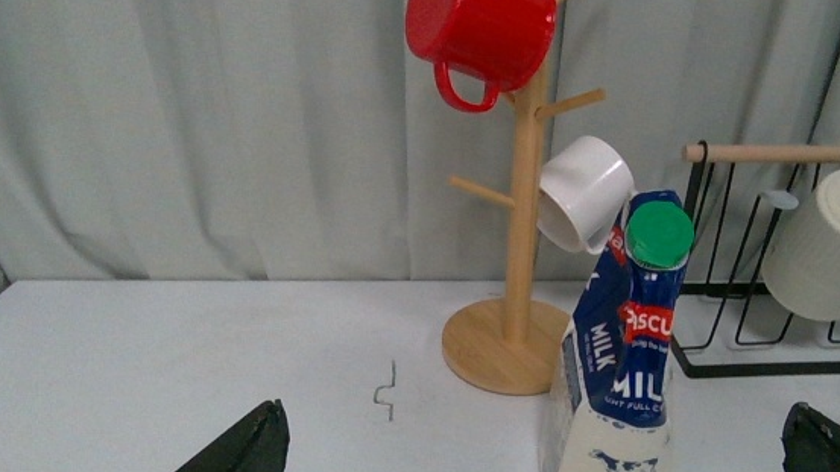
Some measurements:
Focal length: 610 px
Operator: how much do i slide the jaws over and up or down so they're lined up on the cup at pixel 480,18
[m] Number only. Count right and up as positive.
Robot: [-0.002, +0.027]
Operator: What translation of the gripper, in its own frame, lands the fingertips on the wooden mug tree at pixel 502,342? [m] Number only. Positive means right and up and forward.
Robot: [+0.020, -0.235, +0.343]
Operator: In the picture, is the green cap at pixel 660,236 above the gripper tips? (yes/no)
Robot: Yes.
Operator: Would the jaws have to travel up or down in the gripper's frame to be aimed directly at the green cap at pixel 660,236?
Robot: down
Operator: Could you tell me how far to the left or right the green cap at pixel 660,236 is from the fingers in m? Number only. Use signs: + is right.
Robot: +0.078
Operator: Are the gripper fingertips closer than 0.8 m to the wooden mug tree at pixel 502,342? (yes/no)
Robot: Yes.
